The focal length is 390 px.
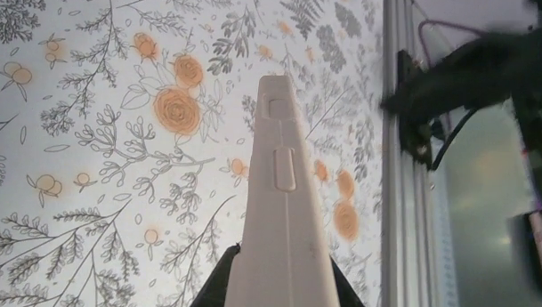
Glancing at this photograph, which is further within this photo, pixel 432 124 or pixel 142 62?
pixel 432 124

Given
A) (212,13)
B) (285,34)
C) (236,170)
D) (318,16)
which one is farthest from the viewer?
(318,16)

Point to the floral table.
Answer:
(23, 139)

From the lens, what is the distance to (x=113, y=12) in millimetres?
279

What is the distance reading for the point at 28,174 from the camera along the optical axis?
0.210 metres

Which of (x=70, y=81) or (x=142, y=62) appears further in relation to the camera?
(x=142, y=62)

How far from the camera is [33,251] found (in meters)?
0.202

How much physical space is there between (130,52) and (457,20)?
0.763 meters

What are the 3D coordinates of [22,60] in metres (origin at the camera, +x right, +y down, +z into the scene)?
(-0.149, -0.055, 0.225)

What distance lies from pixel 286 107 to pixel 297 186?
3.8 centimetres

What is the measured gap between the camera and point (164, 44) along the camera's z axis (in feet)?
0.994

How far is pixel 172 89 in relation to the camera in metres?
0.295

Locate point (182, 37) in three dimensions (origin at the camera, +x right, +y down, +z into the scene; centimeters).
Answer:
(-7.5, -9.7, 31.8)

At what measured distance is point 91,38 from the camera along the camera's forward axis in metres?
0.260

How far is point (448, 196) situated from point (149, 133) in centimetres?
46.6

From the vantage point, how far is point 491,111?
90.0 centimetres

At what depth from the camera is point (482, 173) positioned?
2.325 ft

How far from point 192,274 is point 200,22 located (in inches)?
8.38

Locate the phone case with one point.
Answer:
(281, 210)
